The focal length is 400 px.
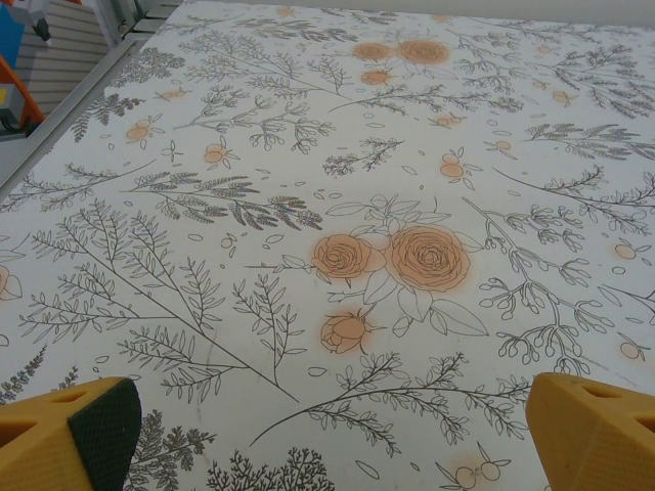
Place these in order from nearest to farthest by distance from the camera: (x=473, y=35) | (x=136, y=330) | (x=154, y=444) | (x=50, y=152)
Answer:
1. (x=154, y=444)
2. (x=136, y=330)
3. (x=50, y=152)
4. (x=473, y=35)

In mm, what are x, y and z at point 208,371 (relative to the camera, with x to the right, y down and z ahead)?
(-46, 50, 160)

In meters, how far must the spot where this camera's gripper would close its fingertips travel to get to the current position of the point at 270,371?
0.072

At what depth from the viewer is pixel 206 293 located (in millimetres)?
183

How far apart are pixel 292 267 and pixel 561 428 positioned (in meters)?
0.129

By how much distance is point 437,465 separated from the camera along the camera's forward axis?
0.456ft

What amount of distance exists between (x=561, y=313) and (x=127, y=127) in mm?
268

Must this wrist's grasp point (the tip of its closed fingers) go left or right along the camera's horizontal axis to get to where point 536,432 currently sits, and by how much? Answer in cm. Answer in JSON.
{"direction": "right", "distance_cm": 4.6}

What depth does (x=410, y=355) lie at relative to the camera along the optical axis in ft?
0.538

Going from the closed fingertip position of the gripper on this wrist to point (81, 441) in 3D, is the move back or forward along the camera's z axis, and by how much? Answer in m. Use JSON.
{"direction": "back", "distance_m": 0.019}

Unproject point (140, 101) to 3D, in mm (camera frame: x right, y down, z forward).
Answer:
(-127, -100, 277)

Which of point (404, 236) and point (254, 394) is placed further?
point (404, 236)

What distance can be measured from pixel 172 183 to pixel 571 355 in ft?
0.698

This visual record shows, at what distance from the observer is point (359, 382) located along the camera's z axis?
15.7 cm

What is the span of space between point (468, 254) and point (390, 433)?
9.3 centimetres

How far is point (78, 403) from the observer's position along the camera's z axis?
0.077 meters

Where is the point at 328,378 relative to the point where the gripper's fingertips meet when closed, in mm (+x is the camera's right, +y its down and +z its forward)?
(0, 17, 65)

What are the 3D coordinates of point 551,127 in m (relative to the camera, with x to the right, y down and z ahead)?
(0.146, -0.076, 0.256)

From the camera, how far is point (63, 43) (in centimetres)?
35.8

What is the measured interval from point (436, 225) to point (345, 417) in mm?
106

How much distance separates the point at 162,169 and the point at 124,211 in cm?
3.5

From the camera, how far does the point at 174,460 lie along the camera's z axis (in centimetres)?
14.0

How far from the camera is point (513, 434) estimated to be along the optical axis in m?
0.145

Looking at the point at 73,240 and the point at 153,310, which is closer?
the point at 153,310

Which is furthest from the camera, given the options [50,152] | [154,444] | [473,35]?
[473,35]

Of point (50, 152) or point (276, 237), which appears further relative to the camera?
point (50, 152)

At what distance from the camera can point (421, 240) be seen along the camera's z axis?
0.657 ft
